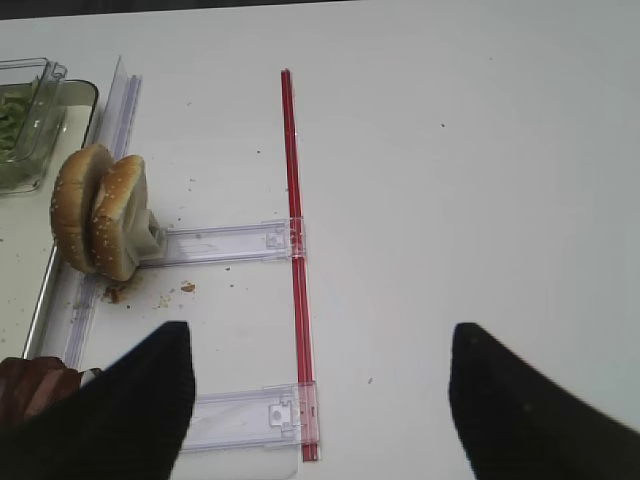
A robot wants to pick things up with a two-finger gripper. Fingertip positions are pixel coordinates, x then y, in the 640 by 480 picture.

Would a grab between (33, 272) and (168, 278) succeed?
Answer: No

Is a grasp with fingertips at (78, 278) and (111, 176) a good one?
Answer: No

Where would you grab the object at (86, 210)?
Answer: [[44, 205], [168, 202]]

